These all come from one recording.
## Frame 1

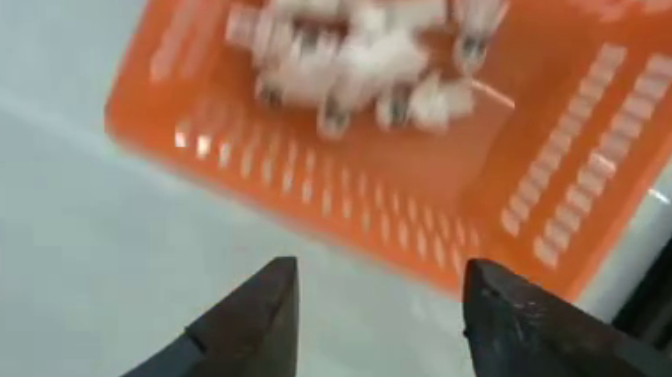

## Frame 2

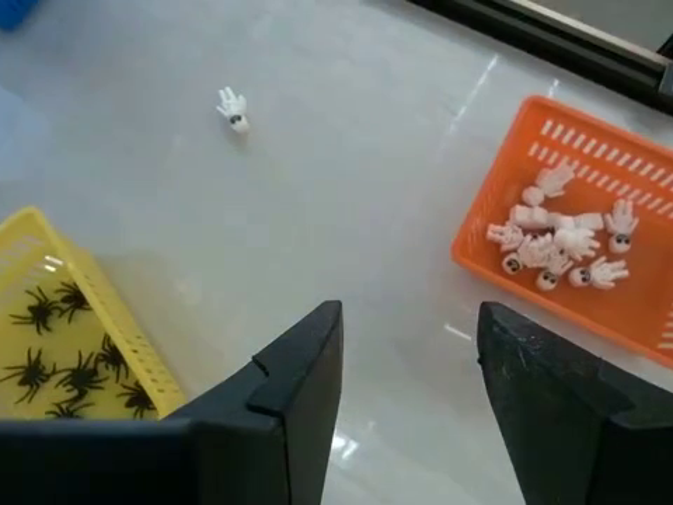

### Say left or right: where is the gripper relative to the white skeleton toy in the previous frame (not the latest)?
left

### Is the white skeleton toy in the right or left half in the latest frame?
left

